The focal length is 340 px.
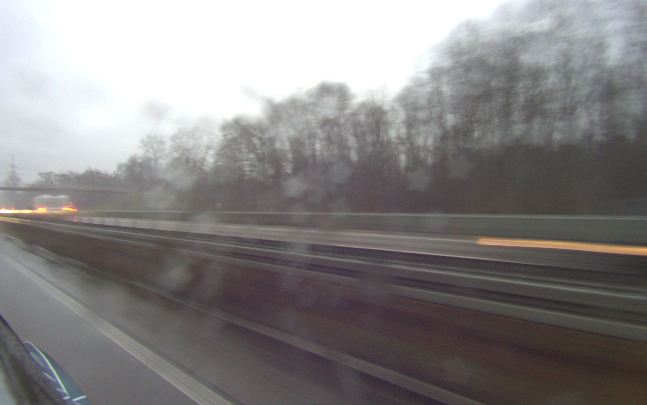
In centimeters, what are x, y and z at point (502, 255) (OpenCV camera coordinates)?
(184, 52, 337)

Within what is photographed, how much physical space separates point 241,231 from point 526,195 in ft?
13.5

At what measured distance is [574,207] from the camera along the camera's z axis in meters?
2.67

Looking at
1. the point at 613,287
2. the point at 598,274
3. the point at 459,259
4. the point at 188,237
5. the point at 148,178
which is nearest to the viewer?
the point at 613,287

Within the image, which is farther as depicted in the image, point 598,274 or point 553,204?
point 598,274

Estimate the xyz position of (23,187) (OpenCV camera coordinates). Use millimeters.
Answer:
(-62903, -2946, 71558)

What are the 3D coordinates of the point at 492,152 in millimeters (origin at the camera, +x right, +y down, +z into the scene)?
(17839, -4848, 34486)

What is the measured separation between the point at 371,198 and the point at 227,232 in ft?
10.3

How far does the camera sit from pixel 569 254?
9.68 ft

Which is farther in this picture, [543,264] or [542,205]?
[543,264]

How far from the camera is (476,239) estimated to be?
320cm

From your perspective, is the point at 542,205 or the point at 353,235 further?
the point at 353,235

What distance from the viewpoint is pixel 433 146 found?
36.4m

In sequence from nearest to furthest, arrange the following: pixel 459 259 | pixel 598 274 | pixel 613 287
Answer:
pixel 613 287 < pixel 598 274 < pixel 459 259

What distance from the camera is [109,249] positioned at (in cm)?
1057

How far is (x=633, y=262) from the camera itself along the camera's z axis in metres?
2.57

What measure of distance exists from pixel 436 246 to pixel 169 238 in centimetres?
619

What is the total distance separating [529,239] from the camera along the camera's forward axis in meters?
2.89

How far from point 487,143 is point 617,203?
1530 inches

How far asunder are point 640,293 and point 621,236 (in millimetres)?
444

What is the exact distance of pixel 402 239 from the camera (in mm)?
3670

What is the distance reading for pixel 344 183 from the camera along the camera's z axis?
413 centimetres

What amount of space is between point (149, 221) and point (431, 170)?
108ft
